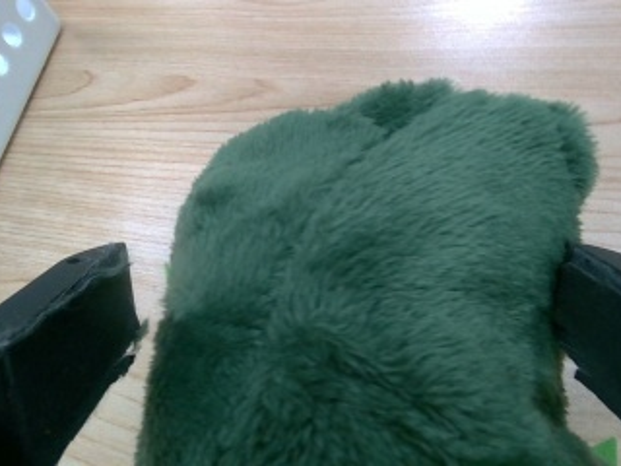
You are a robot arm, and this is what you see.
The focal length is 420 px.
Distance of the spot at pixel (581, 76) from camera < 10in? Yep
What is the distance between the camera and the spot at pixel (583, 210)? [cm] About 14.4cm from the camera.
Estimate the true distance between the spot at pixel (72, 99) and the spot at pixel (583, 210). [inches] They're about 8.6in apart.
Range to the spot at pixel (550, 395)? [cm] Estimated at 6.8cm.
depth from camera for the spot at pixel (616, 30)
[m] Close to 0.165m.
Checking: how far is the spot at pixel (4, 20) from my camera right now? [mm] Estimated at 177mm.
